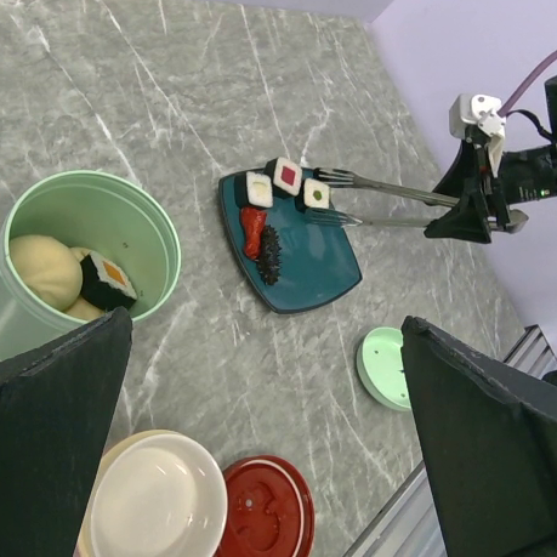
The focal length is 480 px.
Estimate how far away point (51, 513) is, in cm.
10.2
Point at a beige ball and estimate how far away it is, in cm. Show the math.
Location: (46, 265)
Endpoints: (19, 238), (77, 296)
Span in pixels = √((77 - 19)² + (296 - 238)²) = 82 px
Actual span ≈ 5.4 cm
Distance from the camera = focal length × actual span / span in pixels = 480 × 5.4 / 82 = 31.6 cm
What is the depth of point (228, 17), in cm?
69.5
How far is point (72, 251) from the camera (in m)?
0.37
